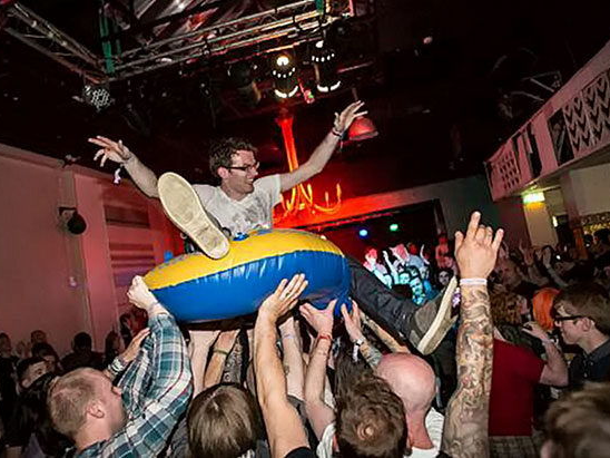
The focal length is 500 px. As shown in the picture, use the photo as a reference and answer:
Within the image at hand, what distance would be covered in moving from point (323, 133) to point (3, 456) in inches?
311

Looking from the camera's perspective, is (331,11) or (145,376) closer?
(145,376)

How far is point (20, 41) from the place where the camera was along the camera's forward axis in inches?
184

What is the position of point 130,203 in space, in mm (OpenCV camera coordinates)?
(-3466, -509, 9972)

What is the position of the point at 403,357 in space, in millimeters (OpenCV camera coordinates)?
(340, 442, 1750)

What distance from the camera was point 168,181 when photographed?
1429 millimetres

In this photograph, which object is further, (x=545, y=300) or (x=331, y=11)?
(x=331, y=11)

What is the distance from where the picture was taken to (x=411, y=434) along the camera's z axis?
5.21 feet

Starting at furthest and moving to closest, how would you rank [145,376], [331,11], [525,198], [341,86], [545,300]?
[525,198]
[341,86]
[331,11]
[545,300]
[145,376]

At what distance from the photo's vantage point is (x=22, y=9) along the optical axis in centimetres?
395

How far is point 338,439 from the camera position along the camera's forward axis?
1.32 meters

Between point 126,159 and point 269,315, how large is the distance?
1210mm

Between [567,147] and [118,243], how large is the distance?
24.4 ft

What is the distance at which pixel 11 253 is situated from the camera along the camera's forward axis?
670cm

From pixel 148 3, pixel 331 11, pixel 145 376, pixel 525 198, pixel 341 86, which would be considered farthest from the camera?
pixel 525 198

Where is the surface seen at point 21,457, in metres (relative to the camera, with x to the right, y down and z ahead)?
(-1.56, 1.26, 2.75)

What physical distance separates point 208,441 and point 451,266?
209 inches

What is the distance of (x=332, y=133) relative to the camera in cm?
286

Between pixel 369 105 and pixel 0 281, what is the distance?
6.69 metres

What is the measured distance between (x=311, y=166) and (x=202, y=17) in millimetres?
4198

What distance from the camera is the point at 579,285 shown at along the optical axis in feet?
8.57

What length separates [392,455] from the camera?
4.15 feet

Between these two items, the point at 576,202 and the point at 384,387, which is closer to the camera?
the point at 384,387
